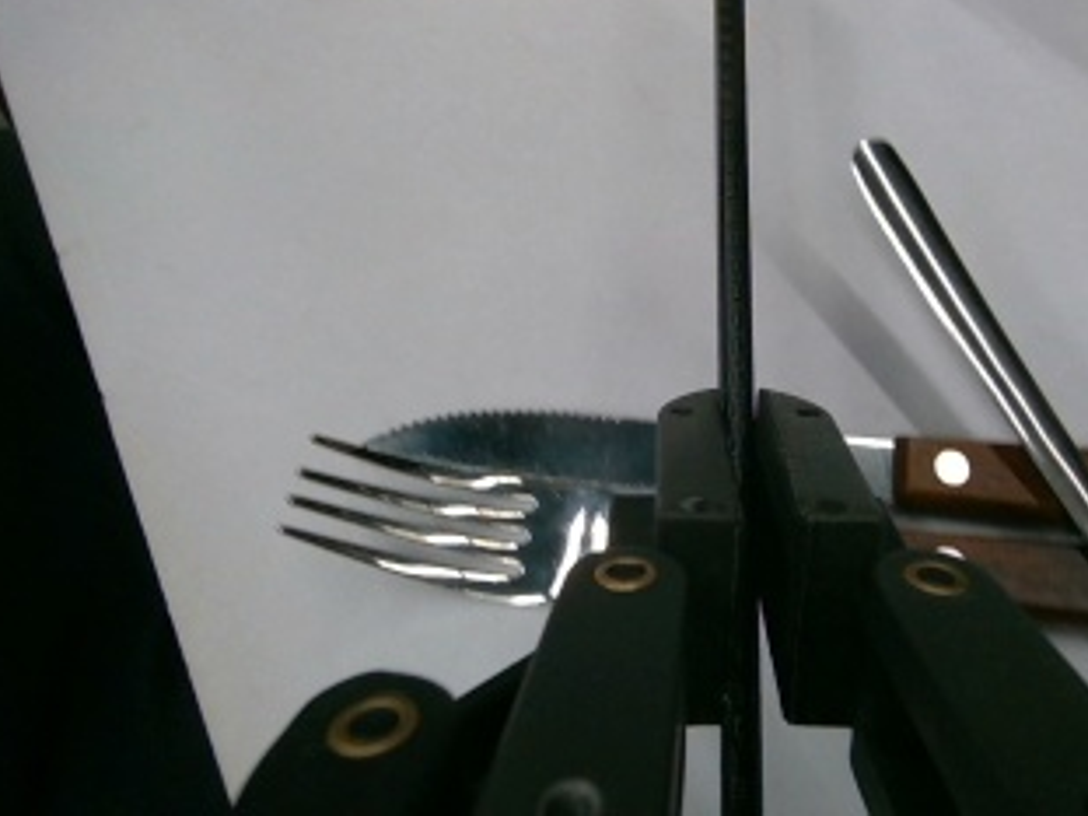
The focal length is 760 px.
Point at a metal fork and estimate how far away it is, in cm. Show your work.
Pixel: (495, 530)
Edges: (435, 583), (456, 469)
Apparent size = √((456 − 435)² + (583 − 469)²) = 116 px
Physical size ≈ 2.2 cm
Depth = focal length × physical size ÷ apparent size = 760 × 2.2 ÷ 116 = 14.4 cm
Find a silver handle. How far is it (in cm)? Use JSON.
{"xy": [893, 197], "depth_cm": 17.3}
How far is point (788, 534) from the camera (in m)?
0.076
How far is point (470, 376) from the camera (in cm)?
16.4
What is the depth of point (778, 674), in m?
0.081
